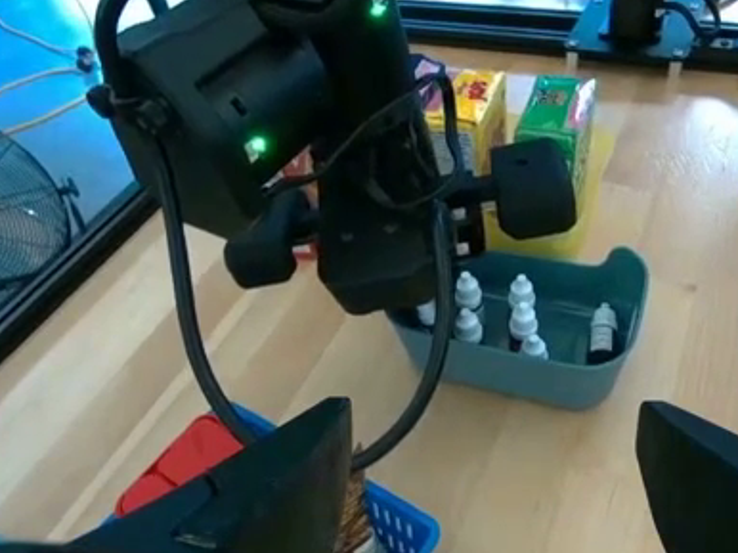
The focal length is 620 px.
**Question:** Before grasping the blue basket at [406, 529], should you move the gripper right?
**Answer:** No

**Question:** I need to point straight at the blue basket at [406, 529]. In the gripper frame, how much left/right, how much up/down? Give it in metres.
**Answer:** Move 0.025 m to the left and 0.147 m down.

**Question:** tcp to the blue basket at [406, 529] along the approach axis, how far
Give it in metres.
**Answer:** Still 0.156 m.

